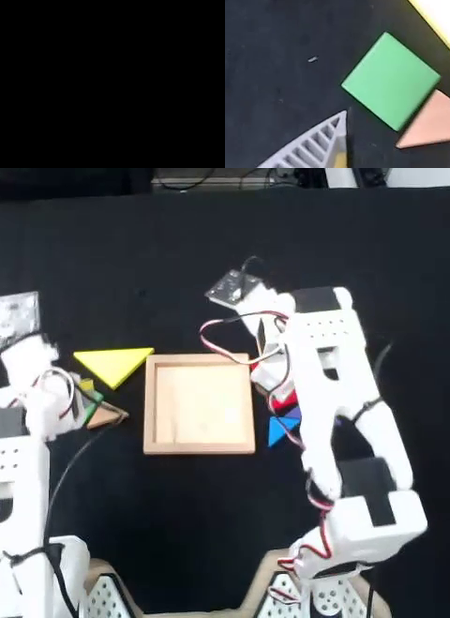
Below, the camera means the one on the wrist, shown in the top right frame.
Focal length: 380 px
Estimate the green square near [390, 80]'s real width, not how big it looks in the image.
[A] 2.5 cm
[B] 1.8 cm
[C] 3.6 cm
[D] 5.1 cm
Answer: [C]
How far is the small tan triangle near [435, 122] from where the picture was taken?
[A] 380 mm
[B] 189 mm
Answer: [B]
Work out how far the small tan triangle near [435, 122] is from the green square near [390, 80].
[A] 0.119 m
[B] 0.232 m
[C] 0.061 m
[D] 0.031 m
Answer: [D]
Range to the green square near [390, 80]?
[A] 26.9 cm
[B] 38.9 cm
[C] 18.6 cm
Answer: [C]
